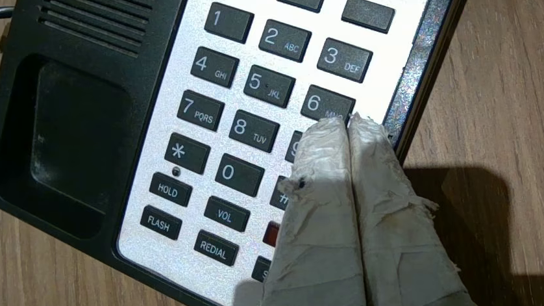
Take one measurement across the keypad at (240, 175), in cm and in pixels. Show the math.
Physical size ≈ 1.4 cm
Opposite edges: (219, 167), (260, 183)
Size in the image = √((260 − 219)² + (183 − 167)²) = 44 px
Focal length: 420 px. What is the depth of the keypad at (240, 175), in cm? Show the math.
Distance from the camera = focal length × physical size / size in the image = 420 × 1.4 / 44 = 13.4 cm
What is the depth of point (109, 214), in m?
0.143
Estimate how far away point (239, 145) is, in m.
0.130
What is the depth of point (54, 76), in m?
0.151
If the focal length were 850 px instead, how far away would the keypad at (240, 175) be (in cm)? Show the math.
Distance from the camera = focal length × physical size / size in the image = 850 × 1.4 / 44 = 27.0 cm
